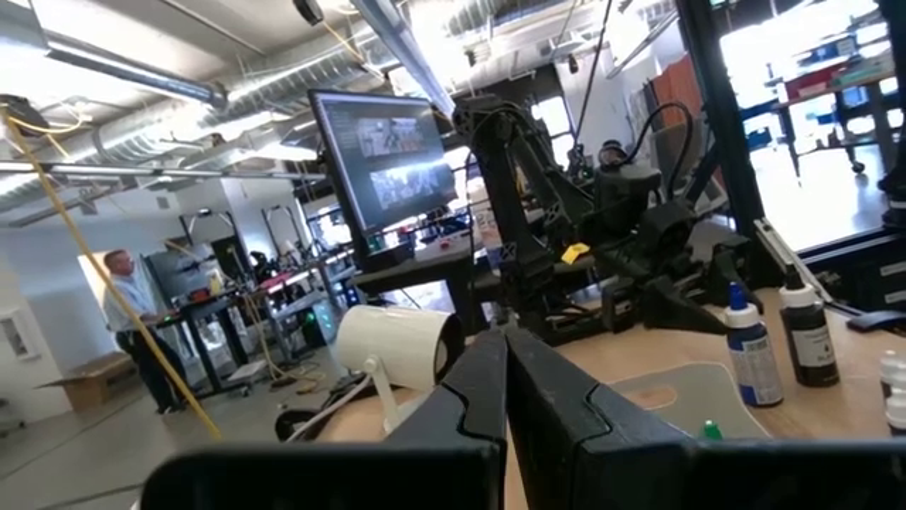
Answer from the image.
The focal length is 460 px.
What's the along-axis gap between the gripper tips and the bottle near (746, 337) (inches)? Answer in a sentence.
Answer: The forward distance from the fingertips along the approach axis to the bottle near (746, 337) is 11.2 inches.
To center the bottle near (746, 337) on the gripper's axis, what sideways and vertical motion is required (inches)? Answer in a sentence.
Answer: The in-plane displacement from the gripper axis to the bottle near (746, 337) amounts to 10.4 inches to the right and 6.3 inches down.
